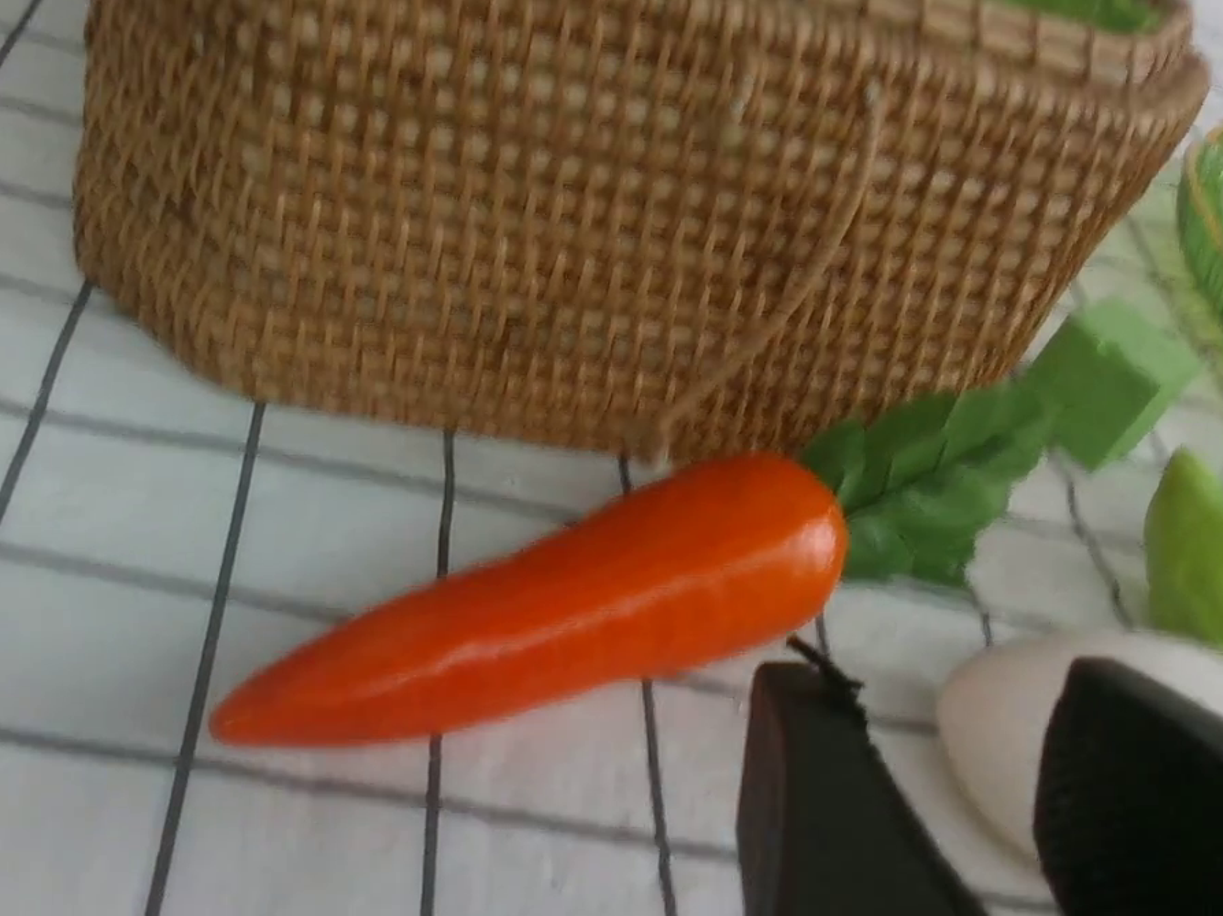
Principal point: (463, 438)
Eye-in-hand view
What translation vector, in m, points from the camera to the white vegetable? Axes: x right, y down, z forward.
[0.114, 0.068, 0.269]
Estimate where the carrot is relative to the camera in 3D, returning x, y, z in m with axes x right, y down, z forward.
[0.021, 0.033, 0.252]
